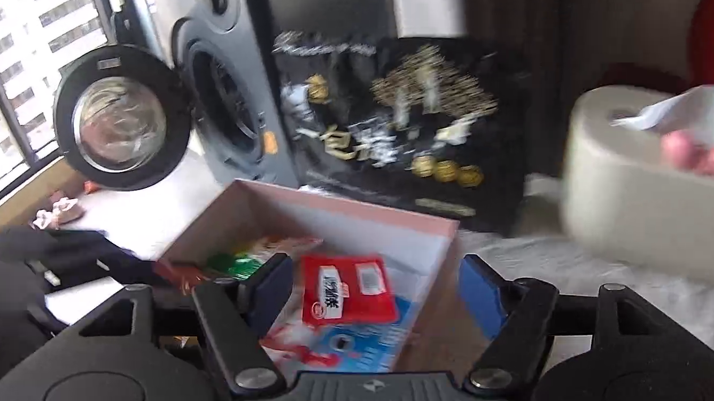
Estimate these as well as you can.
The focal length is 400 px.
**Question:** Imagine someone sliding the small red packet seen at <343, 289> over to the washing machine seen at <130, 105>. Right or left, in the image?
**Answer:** left

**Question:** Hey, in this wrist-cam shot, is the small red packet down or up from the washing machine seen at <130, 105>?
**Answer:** down

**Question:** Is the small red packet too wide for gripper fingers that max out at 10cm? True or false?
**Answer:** false

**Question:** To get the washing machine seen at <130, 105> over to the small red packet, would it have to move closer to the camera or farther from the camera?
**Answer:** closer

